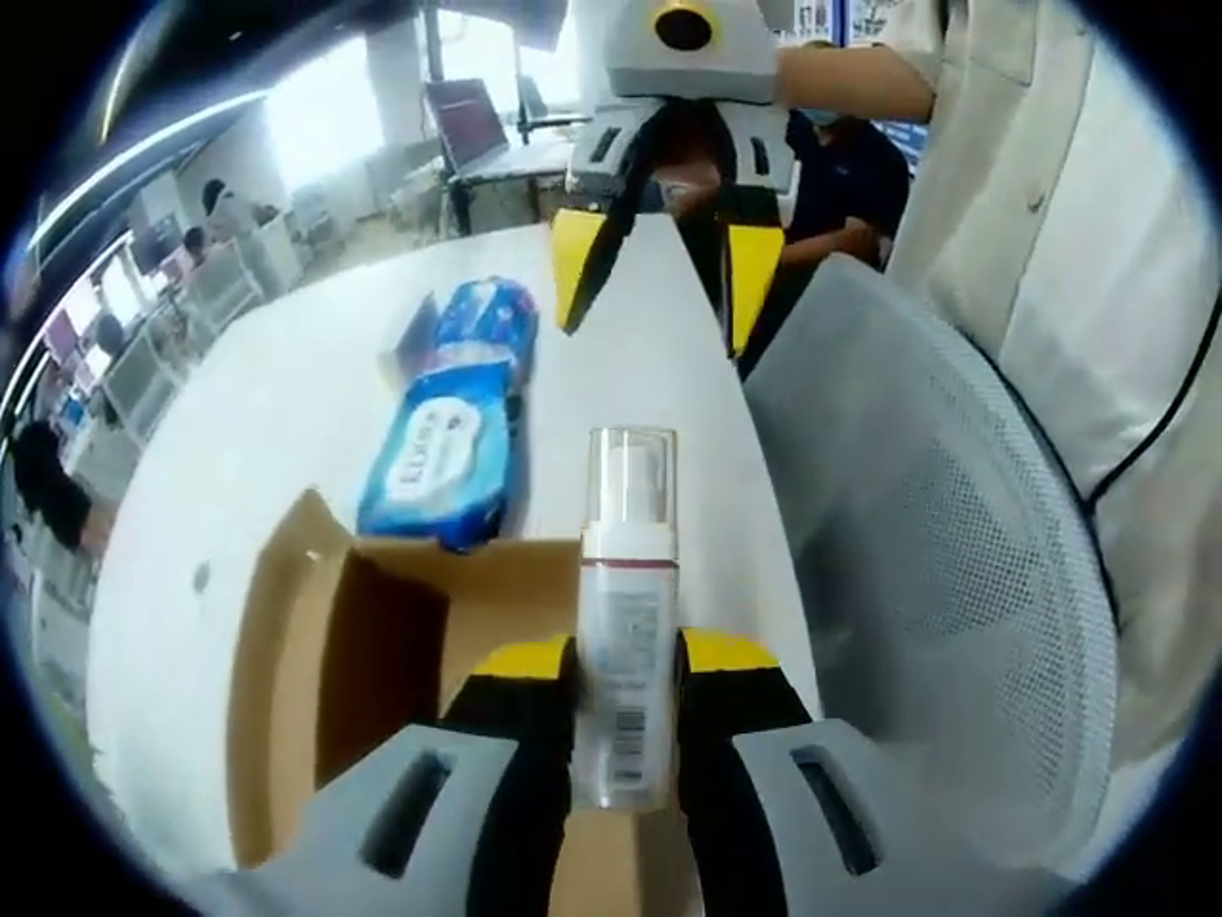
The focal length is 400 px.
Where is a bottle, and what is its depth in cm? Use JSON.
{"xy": [627, 612], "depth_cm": 10.2}
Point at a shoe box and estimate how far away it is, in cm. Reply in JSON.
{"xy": [365, 669], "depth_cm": 16.9}
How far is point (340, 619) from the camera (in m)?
0.163
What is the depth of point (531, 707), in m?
0.070
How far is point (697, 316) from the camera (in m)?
0.443
